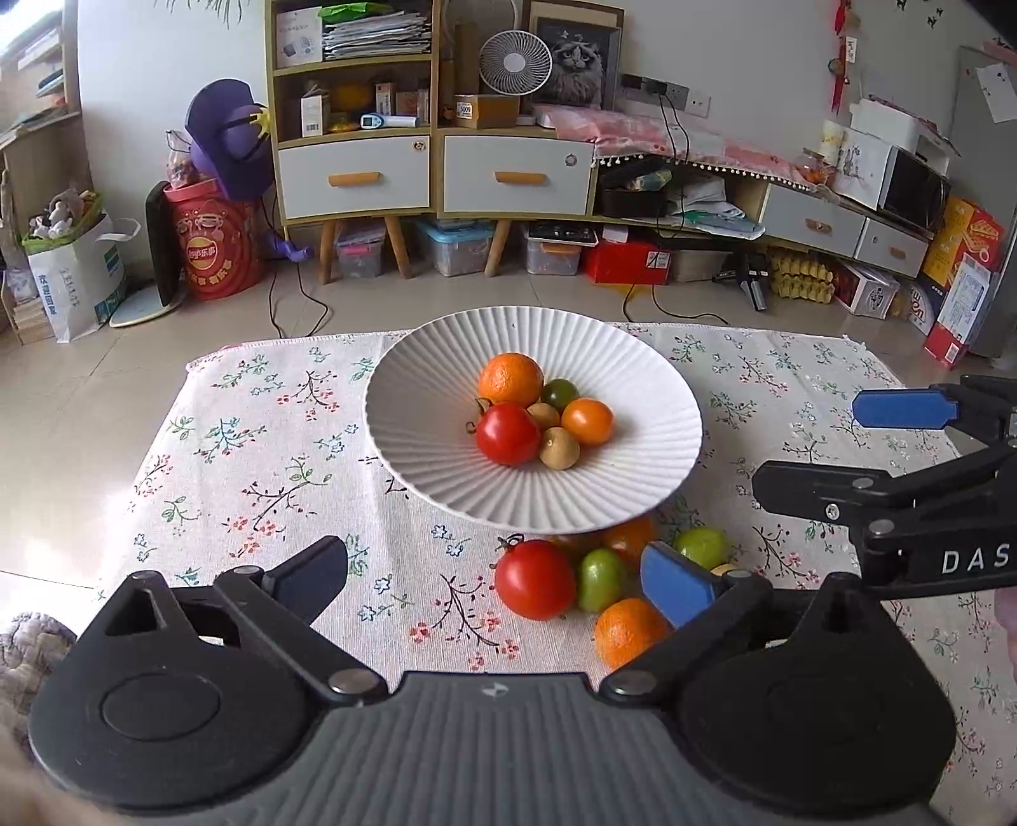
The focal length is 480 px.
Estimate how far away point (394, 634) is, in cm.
21.0
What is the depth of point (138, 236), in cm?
103.9
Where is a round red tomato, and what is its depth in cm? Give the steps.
Location: (507, 434)
Edge pixels: (485, 411), (530, 460)
Size in pixels = sqrt((530 - 485)^2 + (460 - 411)^2) = 67 px
Physical size ≈ 3.8 cm
Depth = focal length * physical size / size in pixels = 480 * 3.8 / 67 = 27.2 cm
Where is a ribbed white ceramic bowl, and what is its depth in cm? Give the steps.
Location: (445, 407)
Edge pixels: (365, 394), (700, 447)
Size in pixels = sqrt((700 - 365)^2 + (447 - 394)^2) = 339 px
Physical size ≈ 19.6 cm
Depth = focal length * physical size / size in pixels = 480 * 19.6 / 339 = 27.8 cm
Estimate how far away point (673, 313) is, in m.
1.11
